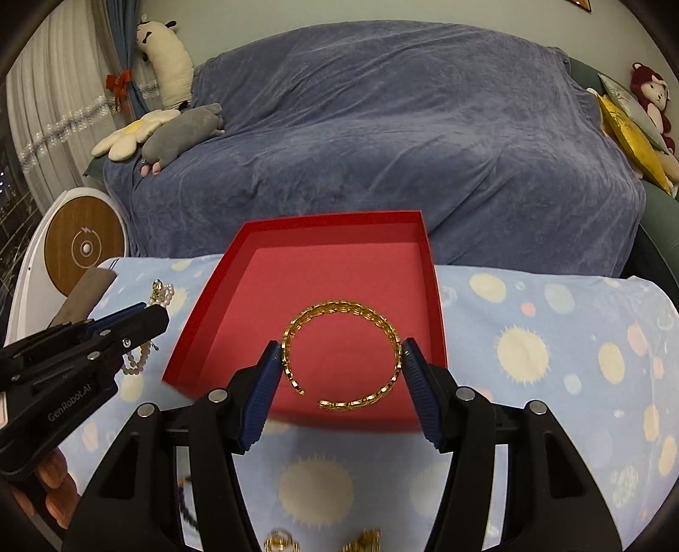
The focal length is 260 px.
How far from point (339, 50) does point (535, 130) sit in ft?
2.70

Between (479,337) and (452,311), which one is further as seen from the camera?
(452,311)

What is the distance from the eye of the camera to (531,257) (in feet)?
2.02

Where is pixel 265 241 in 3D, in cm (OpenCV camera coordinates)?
(-10.6, -4.9, 35.8)

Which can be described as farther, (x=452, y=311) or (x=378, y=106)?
(x=378, y=106)

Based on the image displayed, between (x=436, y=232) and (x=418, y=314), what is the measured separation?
19.12 inches

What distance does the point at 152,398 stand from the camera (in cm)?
21.5

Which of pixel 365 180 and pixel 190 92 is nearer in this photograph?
pixel 365 180

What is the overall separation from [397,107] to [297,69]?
0.48m

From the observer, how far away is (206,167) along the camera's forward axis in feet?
2.49

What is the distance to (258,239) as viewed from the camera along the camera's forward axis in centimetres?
35.6

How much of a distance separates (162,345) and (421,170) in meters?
0.66

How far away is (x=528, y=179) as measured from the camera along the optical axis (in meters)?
0.54

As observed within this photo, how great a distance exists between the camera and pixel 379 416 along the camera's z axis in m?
0.19

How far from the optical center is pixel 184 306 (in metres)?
0.31

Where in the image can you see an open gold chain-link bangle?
(344,353)

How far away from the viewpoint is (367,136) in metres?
0.67

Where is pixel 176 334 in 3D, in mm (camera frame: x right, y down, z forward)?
(-205, 74, 276)
